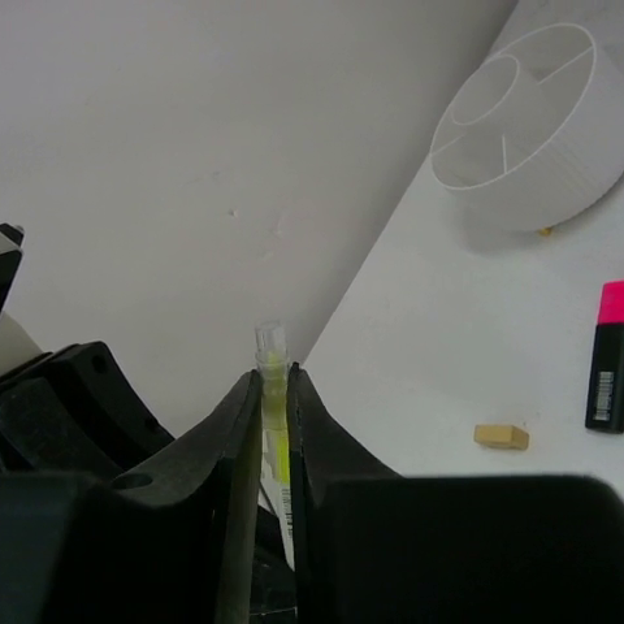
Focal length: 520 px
The lateral move that lines the hand up with the small beige eraser at x=495, y=436 is 15.3 centimeters to the right.
The forward offset of the small beige eraser at x=495, y=436 from the gripper's fingertips along the gripper's axis is 9.2 centimeters.
